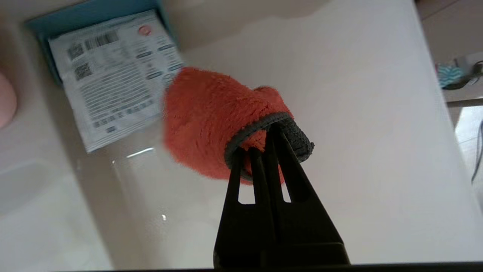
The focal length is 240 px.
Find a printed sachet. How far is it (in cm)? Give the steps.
Position in the image: (113, 71)
Opposite edges: (67, 96), (180, 56)
Size in the image = √((180 - 67)² + (96 - 56)²) = 120 px
Real size ≈ 10.9 cm
Distance from the camera = focal length × real size / size in the image = 240 × 10.9 / 120 = 21.8 cm
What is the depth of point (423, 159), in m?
0.274
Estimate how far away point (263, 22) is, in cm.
26.5
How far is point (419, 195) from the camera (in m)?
0.276
